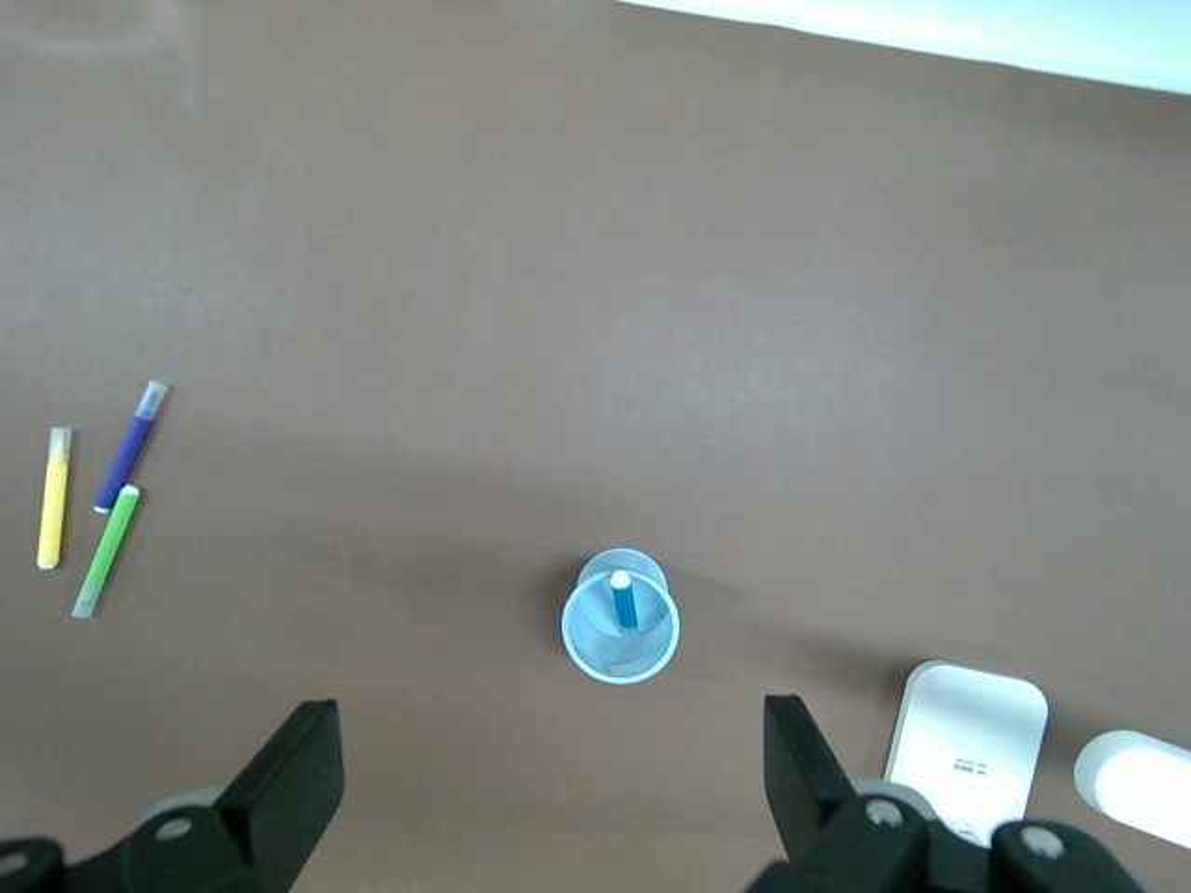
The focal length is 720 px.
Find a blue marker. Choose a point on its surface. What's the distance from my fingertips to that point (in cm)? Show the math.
Where the fingertips would meet: at (552, 711), depth ≈ 16.4 cm
Blue marker: at (138, 428), depth ≈ 65.1 cm
Ahead = object depth − fingertip depth = 65.1 − 16.4 = 48.7 cm
Right of the fingertips ≈ -40.9 cm
Down from the fingertips ≈ -7.9 cm
Total distance = √(ahead² + right² + down²) = √(48.7² + (-40.9)² + (-7.9)²) = 64.1 cm
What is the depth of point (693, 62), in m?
0.630
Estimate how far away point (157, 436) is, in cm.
66.1
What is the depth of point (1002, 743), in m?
0.621
